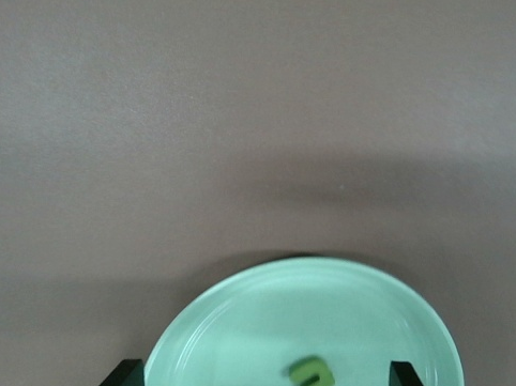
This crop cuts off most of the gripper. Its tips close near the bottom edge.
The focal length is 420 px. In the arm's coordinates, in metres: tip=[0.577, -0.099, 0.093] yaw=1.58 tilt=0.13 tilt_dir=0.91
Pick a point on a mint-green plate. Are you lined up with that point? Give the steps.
Mint-green plate: at (281, 312)
Spot straight below the gripper: (260, 304)
Gap right in the image: about 0.013 m
Gap up in the image: about -0.007 m
Image right, in the arm's axes = (cos(yaw), sin(yaw)) = (cos(1.58), sin(1.58)) = (-0.009, 1.000)
Image up, in the arm's axes = (-sin(yaw), cos(yaw)) = (-1.000, -0.009)
Move = gap right * image right + gap up * image up = 0.013 * (-0.009, 1.000) + (-0.007) * (-1.000, -0.009) = (0.007, 0.013) m
Goal = tip + move = (0.577, -0.099) + (0.007, 0.013) = (0.584, -0.086) m
Length of the move = sqrt(0.007^2 + 0.013^2) = 0.015 m
Lined up (within 0.02 m)? 0.015 < 0.02, so yes
